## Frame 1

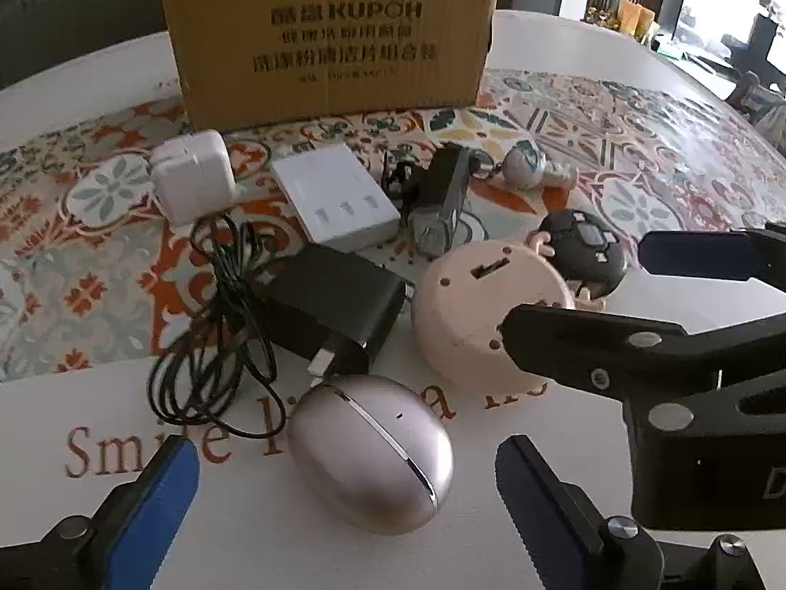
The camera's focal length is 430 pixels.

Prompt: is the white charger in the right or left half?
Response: left

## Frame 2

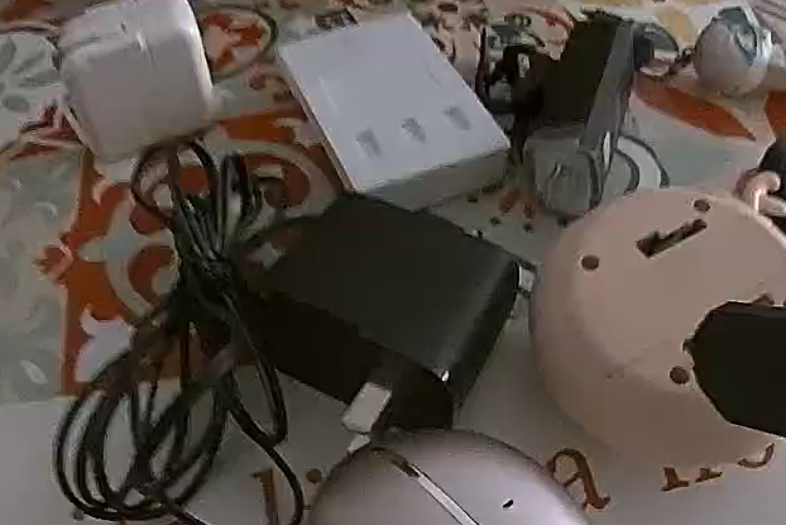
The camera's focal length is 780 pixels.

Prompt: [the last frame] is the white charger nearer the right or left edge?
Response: left

